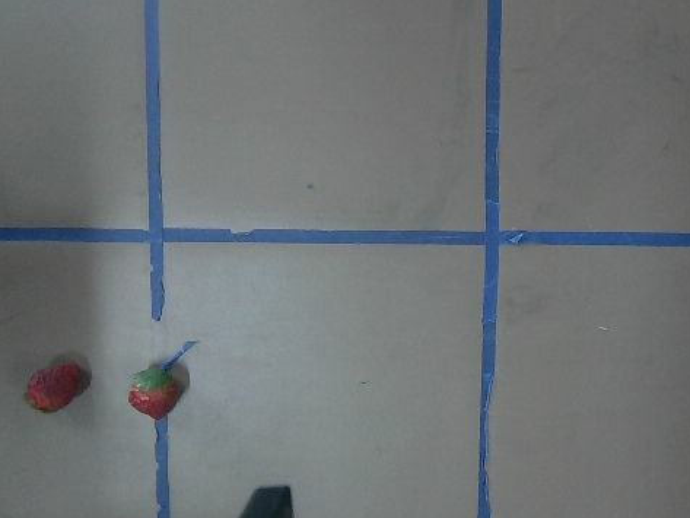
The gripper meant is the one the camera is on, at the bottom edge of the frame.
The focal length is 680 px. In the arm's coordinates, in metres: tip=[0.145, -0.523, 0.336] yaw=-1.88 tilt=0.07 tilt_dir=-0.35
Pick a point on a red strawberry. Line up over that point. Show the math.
Red strawberry: at (54, 387)
Going straight down, the gripper lands at: (464, 317)
Gap right in the picture ≈ -0.292 m
Gap up in the picture ≈ -0.040 m
Picture right, in the arm's axes = (cos(yaw), sin(yaw)) = (cos(-1.88), sin(-1.88)) = (-0.304, -0.953)
Picture up, in the arm's axes = (-sin(yaw), cos(yaw)) = (0.953, -0.304)
Move = gap right × picture right + gap up × picture up = -0.292 × (-0.304, -0.953) + (-0.040) × (0.953, -0.304) = (0.051, 0.290) m
Target = tip + move = (0.145, -0.523) + (0.051, 0.290) = (0.196, -0.233) m
Length of the move = √(0.051² + 0.290²) = 0.294 m
Lined up before the move (within 0.02 m)? 0.294 ≥ 0.02, so no
